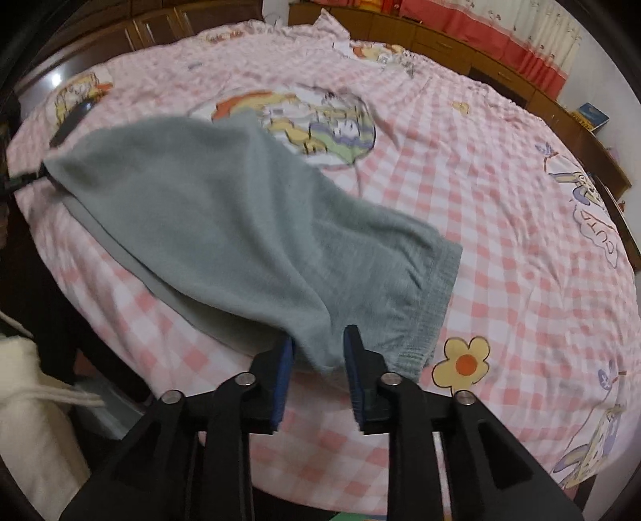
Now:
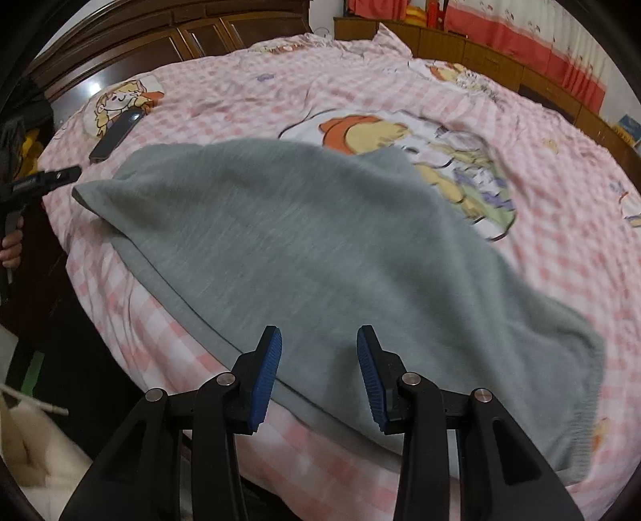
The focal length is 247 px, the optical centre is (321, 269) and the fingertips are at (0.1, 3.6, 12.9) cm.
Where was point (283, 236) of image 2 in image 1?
[160, 177]
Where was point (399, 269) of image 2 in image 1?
[218, 184]
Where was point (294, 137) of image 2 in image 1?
[197, 113]
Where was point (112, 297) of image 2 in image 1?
[61, 239]
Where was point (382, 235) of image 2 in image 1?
[211, 165]
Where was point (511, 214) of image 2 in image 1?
[364, 150]
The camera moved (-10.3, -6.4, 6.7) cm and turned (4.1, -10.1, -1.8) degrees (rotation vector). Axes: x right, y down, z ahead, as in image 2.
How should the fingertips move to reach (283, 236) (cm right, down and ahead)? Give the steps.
In image 1: (160, 177)
Lens distortion: too large to triangulate
Estimated depth ≈ 17.4 cm
Right of the camera = (x − centre x) × depth / focal length = (283 − 321) × 17.4 / 247 = -2.7 cm
Down from the camera = (y − centre y) × depth / focal length = (236 − 269) × 17.4 / 247 = -2.3 cm
Offset = (right, down, depth) − fingertips = (-2.7, -2.3, 17.4) − (0.1, 3.6, 12.9) = (-2.8, -5.9, 4.5) cm
Would closing now pinch that exact spot? no
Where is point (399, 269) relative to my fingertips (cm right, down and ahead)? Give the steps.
In image 1: (218, 184)
Lens distortion: too large to triangulate
Estimated depth ≈ 15.5 cm
Right of the camera ≈ 5.1 cm
Down from the camera ≈ 0.0 cm
Offset = (right, down, depth) − fingertips = (5.1, 0.0, 15.5) − (0.1, 3.6, 12.9) = (5.0, -3.6, 2.6) cm
Would closing now pinch that exact spot? no
